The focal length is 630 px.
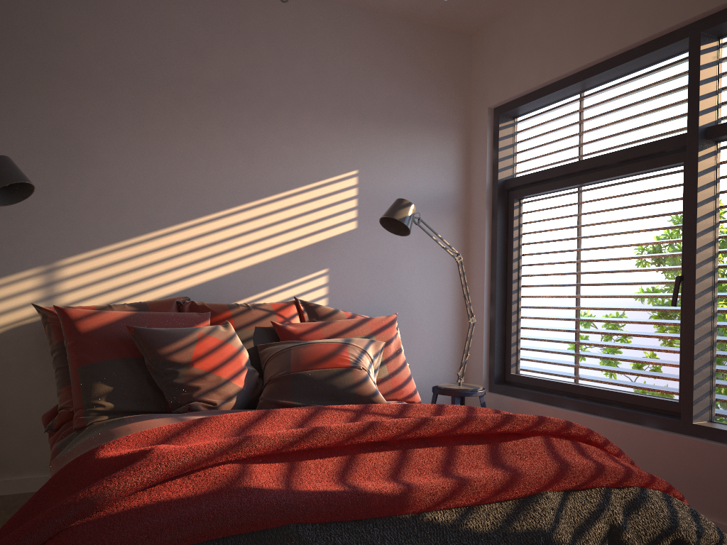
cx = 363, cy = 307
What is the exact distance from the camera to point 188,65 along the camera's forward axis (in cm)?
358

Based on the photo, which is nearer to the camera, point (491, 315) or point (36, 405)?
point (36, 405)

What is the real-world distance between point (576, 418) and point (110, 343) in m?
2.47

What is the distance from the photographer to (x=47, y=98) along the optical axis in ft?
10.7

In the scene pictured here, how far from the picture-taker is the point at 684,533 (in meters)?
1.93

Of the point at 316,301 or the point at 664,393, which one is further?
the point at 316,301

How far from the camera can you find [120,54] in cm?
342

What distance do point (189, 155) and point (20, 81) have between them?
0.90 metres

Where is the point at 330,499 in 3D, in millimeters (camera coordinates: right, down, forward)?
(-84, 489, 1600)

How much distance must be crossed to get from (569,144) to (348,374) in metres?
2.09

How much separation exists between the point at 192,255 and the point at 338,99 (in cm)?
137

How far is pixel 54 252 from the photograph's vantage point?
3.29 metres

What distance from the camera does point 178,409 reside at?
2.67 metres

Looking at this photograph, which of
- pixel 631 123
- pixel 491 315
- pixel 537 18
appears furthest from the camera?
pixel 491 315

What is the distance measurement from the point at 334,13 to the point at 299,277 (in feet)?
5.54

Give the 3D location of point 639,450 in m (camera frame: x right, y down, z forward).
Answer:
(1.38, 0.71, 3.13)

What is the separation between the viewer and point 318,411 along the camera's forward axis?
7.18 feet

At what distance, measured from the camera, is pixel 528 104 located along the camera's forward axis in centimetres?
402

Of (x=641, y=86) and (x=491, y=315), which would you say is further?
(x=491, y=315)

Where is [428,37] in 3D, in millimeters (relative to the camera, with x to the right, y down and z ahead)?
(442, -1833, 4279)

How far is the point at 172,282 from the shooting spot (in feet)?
11.7

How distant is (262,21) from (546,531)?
10.8 feet

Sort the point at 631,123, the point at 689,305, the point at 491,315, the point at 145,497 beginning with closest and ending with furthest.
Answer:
the point at 145,497 < the point at 689,305 < the point at 631,123 < the point at 491,315
